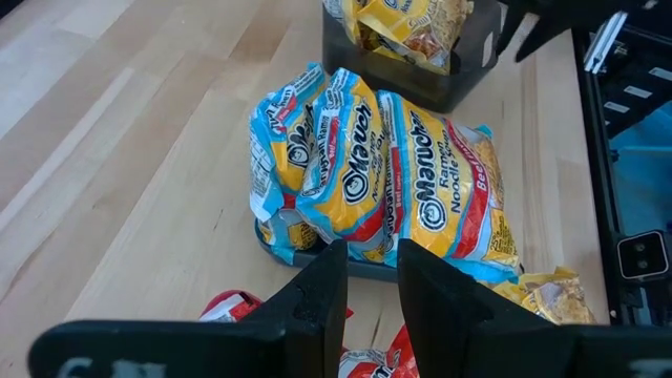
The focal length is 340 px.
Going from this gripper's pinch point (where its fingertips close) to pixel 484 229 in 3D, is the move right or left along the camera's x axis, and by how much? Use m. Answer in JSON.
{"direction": "right", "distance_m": 0.091}

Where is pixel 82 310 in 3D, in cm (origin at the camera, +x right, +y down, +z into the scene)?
(-20.0, 9.2, 26.2)

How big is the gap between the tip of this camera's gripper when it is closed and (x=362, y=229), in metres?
0.105

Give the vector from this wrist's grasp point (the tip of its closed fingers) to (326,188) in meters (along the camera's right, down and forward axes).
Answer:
(-0.017, -0.021, 0.079)

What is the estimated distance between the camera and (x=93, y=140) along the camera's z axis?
1.077ft

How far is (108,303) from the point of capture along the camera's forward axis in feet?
0.876

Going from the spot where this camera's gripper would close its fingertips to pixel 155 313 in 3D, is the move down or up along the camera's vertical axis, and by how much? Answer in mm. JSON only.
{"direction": "down", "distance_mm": 78}

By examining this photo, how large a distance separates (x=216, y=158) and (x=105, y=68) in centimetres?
16.9

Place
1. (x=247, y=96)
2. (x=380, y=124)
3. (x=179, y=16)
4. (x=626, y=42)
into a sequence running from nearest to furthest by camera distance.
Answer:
(x=380, y=124) < (x=247, y=96) < (x=179, y=16) < (x=626, y=42)

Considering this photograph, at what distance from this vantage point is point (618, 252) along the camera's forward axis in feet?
1.170

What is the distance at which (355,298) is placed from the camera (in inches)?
11.94

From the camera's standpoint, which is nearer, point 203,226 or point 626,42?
point 203,226

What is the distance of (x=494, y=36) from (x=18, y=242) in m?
0.507

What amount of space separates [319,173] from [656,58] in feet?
2.297

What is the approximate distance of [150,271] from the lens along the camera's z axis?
0.284m

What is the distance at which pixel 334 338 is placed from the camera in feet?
0.233

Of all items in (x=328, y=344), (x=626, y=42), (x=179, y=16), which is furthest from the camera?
(x=626, y=42)

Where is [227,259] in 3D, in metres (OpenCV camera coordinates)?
(-0.099, 0.059, 0.299)

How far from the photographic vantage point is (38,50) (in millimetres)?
365

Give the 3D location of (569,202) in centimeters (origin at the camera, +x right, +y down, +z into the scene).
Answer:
(27.2, 1.1, 39.8)

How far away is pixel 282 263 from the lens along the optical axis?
30.7 cm

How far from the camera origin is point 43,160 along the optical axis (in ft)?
1.020

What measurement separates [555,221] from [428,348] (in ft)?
1.241

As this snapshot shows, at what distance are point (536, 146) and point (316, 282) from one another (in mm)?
445

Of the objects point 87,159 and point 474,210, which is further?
point 87,159

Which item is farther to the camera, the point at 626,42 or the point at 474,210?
the point at 626,42

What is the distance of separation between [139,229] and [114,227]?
0.066 feet
